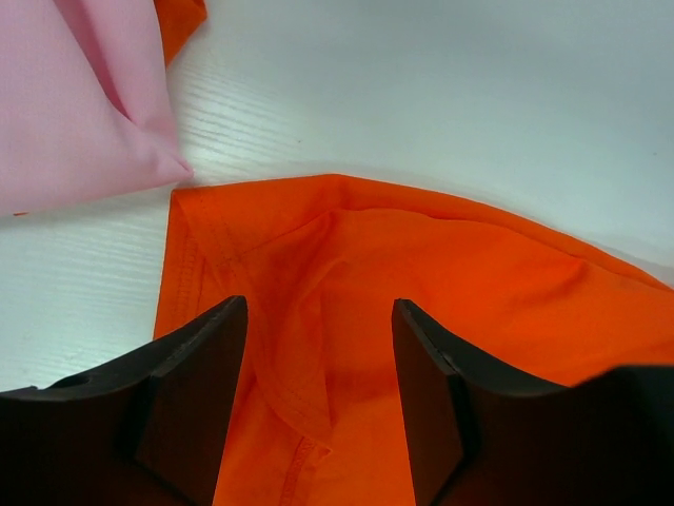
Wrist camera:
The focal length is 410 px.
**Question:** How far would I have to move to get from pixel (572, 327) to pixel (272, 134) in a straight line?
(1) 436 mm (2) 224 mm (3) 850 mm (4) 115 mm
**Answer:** 2

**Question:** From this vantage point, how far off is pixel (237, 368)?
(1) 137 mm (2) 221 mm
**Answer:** 1

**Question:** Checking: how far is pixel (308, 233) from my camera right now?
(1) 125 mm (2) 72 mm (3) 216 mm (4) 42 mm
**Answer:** 3

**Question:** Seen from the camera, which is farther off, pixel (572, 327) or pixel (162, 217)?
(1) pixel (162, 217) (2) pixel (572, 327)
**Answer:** 2

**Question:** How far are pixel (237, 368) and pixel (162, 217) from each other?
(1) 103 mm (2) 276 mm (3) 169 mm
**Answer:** 1

